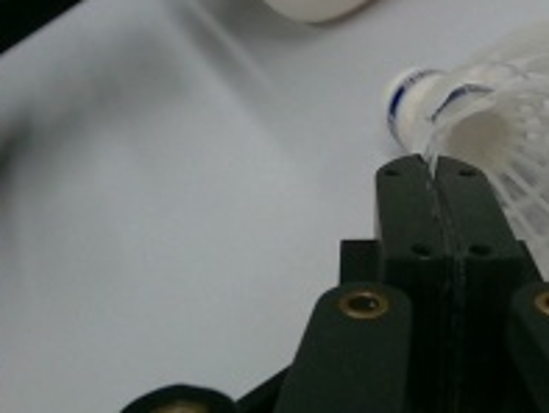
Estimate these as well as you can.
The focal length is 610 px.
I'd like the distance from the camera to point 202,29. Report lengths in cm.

34

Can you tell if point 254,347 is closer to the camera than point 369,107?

yes

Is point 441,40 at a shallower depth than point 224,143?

yes

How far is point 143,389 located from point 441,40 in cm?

15

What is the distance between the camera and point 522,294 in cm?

7

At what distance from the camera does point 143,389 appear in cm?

19

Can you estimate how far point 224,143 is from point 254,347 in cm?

10

